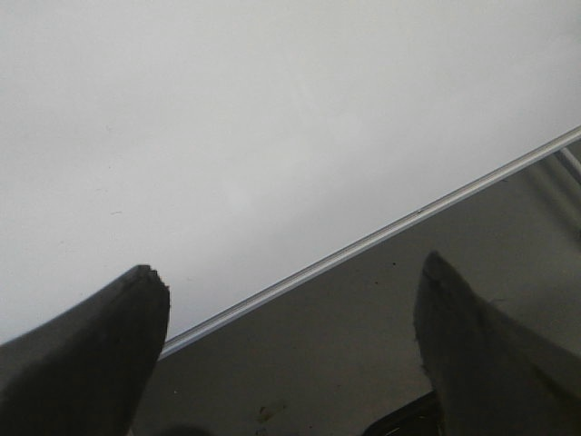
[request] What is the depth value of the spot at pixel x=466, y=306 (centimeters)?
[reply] ~9.1 cm
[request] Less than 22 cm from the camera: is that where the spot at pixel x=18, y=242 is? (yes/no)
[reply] no
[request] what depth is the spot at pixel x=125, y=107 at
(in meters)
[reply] ~0.317 m
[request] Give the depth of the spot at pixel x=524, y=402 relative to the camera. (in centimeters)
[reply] ~7.2 cm
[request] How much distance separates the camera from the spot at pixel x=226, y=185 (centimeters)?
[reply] ~38.0 cm
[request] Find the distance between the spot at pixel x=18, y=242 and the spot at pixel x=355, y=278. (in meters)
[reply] ~0.918 m
